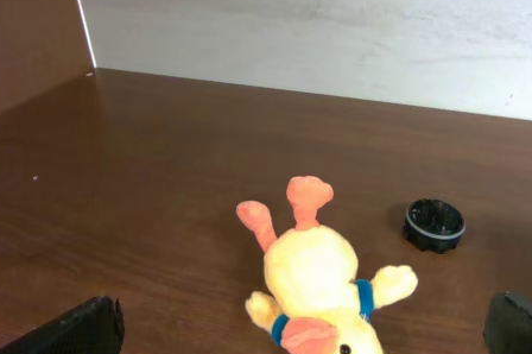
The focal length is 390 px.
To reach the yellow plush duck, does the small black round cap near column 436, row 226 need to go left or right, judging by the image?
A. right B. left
B
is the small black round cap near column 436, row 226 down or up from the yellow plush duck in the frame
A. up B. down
A
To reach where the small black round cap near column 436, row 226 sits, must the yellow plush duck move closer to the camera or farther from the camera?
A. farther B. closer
A
